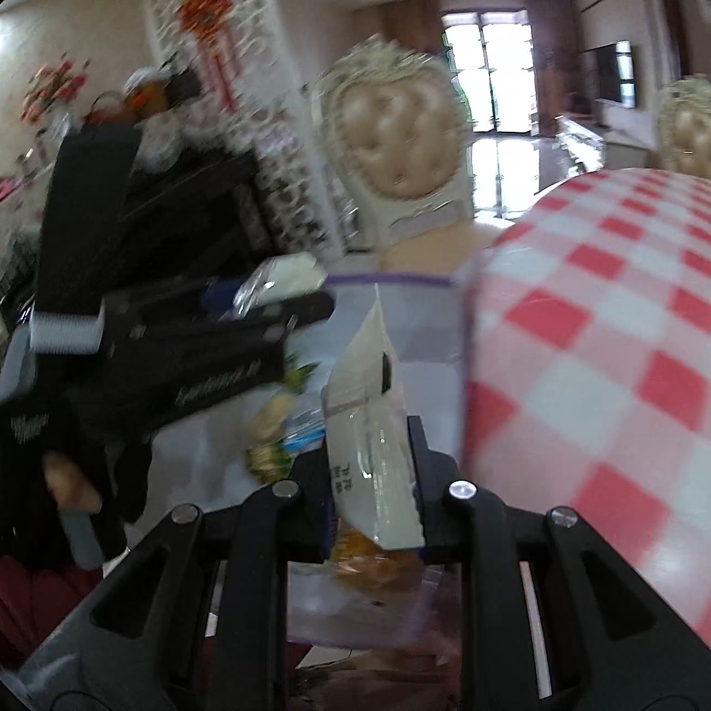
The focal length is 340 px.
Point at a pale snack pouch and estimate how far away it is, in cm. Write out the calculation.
Pixel: (363, 398)
Edges: (326, 432), (405, 420)
Size in pixels = √((405 − 326)² + (432 − 420)²) = 80 px
Physical size ≈ 2.3 cm
Distance from the camera = focal length × physical size / size in pixels = 340 × 2.3 / 80 = 9.8 cm
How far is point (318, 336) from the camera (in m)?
0.405
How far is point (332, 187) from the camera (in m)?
1.753
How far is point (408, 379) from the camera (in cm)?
37.2
